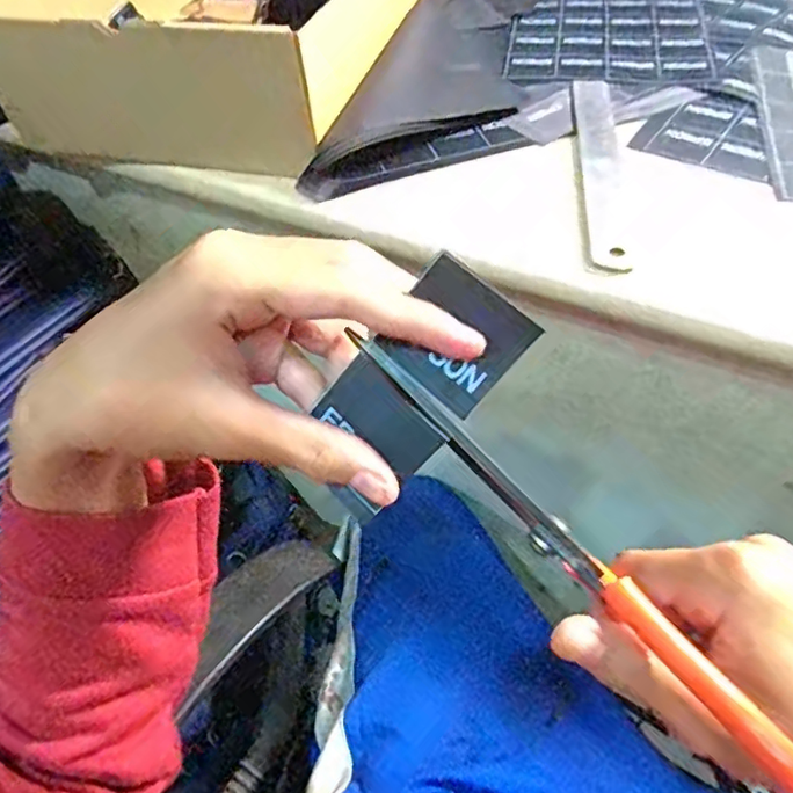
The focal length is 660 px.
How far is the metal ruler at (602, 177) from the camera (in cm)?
45.0
